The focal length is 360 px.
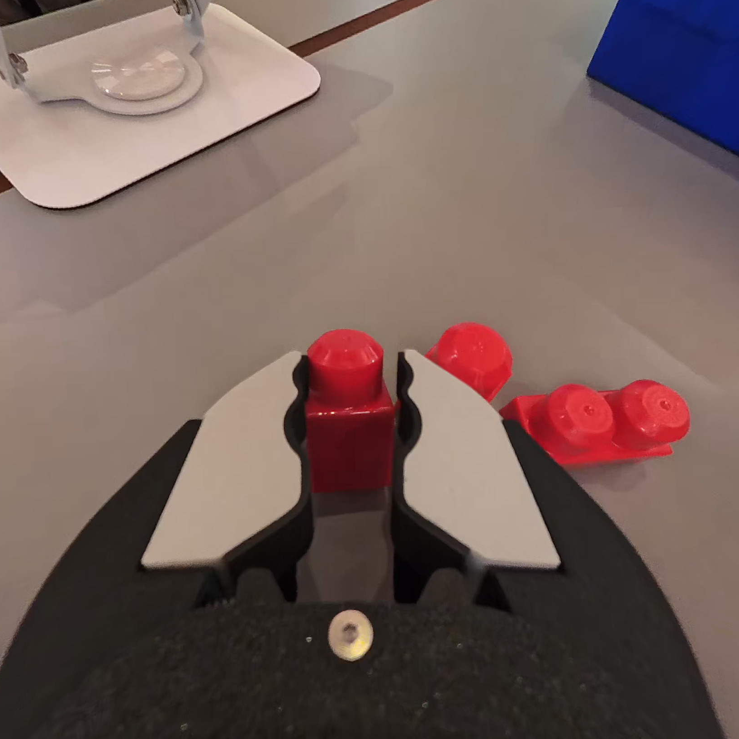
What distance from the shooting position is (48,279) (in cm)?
19.2

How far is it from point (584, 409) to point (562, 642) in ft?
0.361

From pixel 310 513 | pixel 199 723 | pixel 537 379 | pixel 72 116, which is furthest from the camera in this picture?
pixel 72 116

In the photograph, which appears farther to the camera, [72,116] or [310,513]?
[72,116]

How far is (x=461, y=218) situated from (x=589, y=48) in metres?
0.268

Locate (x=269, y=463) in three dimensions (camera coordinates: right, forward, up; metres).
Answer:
(-0.022, 0.079, -0.021)

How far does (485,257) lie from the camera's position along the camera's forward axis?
228mm

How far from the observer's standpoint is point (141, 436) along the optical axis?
16.0cm

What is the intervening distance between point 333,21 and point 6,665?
45.6 cm

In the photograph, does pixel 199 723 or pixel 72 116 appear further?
pixel 72 116

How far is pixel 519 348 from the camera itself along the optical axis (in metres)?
0.201

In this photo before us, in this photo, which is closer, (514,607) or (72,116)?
(514,607)

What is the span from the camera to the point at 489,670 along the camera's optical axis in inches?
1.77

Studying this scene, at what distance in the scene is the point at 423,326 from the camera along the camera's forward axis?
0.201 metres

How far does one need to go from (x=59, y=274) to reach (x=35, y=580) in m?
0.151

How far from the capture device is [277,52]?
0.299 metres

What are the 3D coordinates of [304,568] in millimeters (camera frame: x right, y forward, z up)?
(-26, 143, -81)

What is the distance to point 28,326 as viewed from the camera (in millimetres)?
178

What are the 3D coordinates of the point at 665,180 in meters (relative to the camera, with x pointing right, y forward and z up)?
(0.214, 0.276, 0.136)

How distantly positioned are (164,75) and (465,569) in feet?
1.155

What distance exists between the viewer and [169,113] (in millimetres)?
255

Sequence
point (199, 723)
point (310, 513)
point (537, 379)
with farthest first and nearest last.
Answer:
point (537, 379) > point (310, 513) > point (199, 723)
